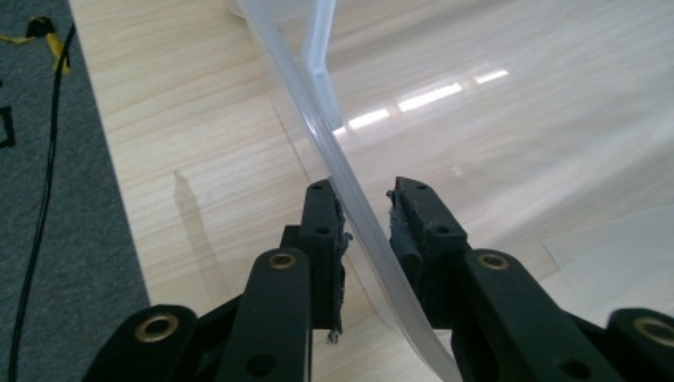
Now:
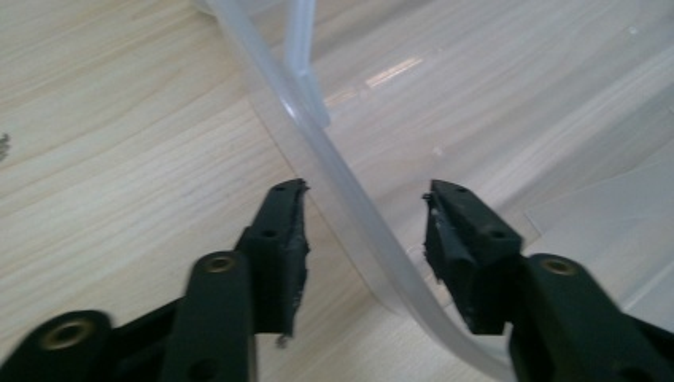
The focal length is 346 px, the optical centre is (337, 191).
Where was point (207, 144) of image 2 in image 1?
[443, 57]
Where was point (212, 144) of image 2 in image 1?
[447, 58]
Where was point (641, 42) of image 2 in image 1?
out of view
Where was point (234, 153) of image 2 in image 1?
[467, 68]
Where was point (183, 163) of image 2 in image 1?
[423, 69]
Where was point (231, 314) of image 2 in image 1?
on the gripper
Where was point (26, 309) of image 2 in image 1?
[294, 163]
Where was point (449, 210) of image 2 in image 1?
on the gripper
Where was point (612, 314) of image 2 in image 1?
on the gripper
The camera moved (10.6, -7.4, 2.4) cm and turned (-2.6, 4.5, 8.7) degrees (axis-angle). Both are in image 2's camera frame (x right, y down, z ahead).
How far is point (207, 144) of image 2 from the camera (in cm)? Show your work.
Same point in image 1: (443, 57)
Lens distortion: small
Corrected for the turn = (443, 57) rotated by (2.6, -4.5, -8.7) degrees = (393, 29)
Parallax in x = 393 − 207 = 186 px
Pixels from centre = 393 − 337 = 56 px
Depth = (focal length × move right − pixels from centre × move ahead) ÷ parallax = (346 × 10.6 − 56 × 2.4) ÷ 186 = (3667.6 − 134.4) ÷ 186 = 3533.2 ÷ 186 = 19.0 cm
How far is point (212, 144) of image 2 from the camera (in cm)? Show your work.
Same point in image 1: (447, 58)
Lens distortion: small
Corrected for the turn = (447, 58) rotated by (2.6, -4.5, -8.7) degrees = (397, 29)
Parallax in x = 397 − 212 = 185 px
Pixels from centre = 397 − 337 = 60 px
Depth = (focal length × move right − pixels from centre × move ahead) ÷ parallax = (346 × 10.6 − 60 × 2.4) ÷ 185 = (3667.6 − 144) ÷ 185 = 3523.6 ÷ 185 = 19.0 cm
